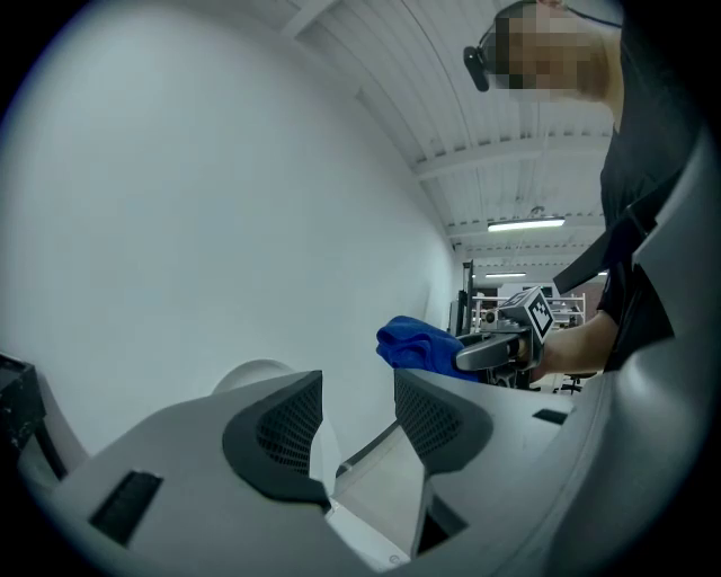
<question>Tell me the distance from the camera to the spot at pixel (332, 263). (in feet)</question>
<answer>The depth is 2.2 ft.</answer>
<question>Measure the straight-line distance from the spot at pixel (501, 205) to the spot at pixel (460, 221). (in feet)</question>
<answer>~1.9 ft</answer>
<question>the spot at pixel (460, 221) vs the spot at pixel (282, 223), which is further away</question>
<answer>I'd go with the spot at pixel (460, 221).</answer>
